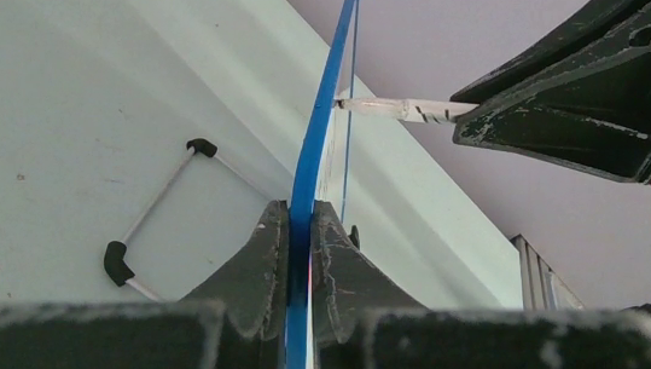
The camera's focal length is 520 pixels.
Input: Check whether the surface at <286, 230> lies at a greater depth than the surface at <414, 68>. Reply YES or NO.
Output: NO
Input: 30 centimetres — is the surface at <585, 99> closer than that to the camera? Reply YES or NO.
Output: YES
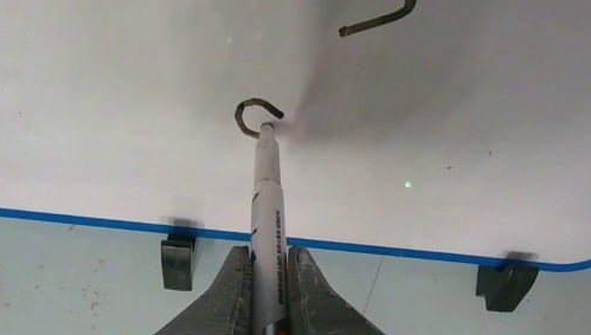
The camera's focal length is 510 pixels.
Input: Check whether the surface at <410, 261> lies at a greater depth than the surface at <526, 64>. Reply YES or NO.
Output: YES
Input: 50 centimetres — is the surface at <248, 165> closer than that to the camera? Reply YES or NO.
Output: YES
